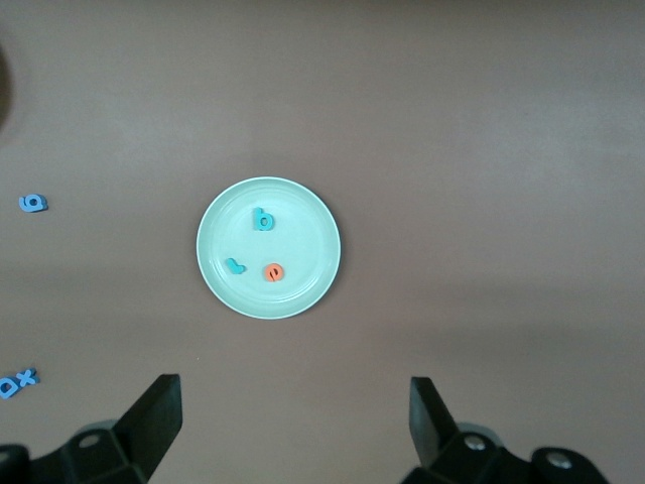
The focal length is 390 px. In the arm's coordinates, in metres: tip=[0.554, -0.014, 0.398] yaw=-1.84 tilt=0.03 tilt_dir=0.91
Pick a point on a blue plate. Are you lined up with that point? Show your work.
Blue plate: pixel (267, 221)
Where the gripper would land: (322, 257)
Error right in the picture ≈ -0.076 m
Error up in the picture ≈ 0.052 m
Picture right, in the arm's axes = (cos(yaw), sin(yaw)) = (cos(-1.84), sin(-1.84)) = (-0.266, -0.964)
Picture up, in the arm's axes = (-sin(yaw), cos(yaw)) = (0.964, -0.266)
Move = error right × picture right + error up × picture up = -0.076 × (-0.266, -0.964) + 0.052 × (0.964, -0.266) = (0.070, 0.059) m
Target = tip + move = (0.554, -0.014) + (0.070, 0.059) = (0.624, 0.045) m
Distance to move = √(0.070² + 0.059²) = 0.092 m
Lined up (within 0.02 m)? 0.092 ≥ 0.02, so no
